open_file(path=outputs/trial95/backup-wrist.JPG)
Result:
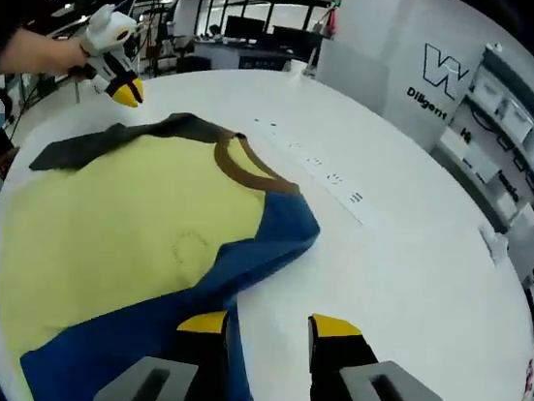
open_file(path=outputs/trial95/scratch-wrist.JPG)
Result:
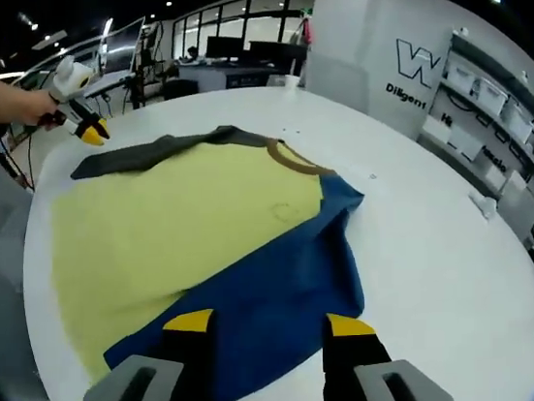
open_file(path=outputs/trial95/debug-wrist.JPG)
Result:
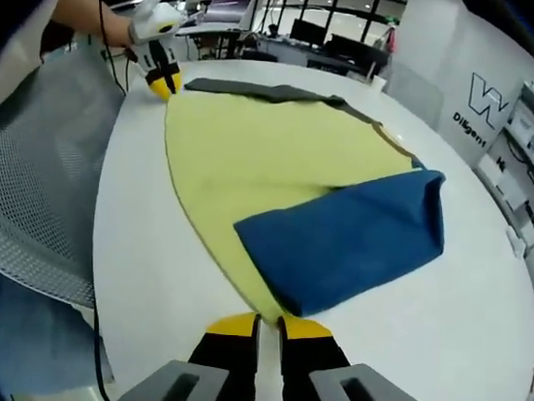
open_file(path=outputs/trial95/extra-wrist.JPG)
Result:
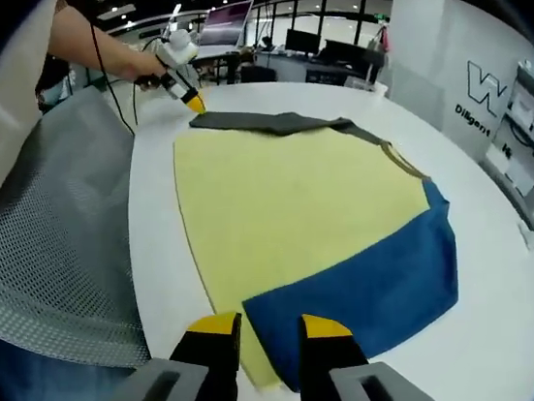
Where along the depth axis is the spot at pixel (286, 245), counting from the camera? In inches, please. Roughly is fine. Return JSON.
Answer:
{"answer_in": 8}
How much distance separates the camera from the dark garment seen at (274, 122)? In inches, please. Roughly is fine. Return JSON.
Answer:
{"answer_in": 16}
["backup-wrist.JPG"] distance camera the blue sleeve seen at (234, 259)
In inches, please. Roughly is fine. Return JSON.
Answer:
{"answer_in": 5}
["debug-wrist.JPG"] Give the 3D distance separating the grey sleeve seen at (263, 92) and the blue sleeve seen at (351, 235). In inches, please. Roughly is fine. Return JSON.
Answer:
{"answer_in": 12}
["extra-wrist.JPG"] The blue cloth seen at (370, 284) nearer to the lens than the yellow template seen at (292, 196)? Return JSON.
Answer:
{"answer": true}
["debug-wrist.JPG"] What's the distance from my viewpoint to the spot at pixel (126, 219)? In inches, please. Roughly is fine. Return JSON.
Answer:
{"answer_in": 6}
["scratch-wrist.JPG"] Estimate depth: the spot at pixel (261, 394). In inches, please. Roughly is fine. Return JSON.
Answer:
{"answer_in": 4}
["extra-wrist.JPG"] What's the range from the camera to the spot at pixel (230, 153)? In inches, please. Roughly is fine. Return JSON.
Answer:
{"answer_in": 12}
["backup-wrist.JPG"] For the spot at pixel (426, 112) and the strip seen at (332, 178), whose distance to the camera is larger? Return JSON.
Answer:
{"answer": "spot at pixel (426, 112)"}
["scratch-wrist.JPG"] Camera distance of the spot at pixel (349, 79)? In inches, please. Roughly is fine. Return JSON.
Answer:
{"answer_in": 41}
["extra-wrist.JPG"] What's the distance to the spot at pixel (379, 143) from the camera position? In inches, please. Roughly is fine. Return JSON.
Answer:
{"answer_in": 16}
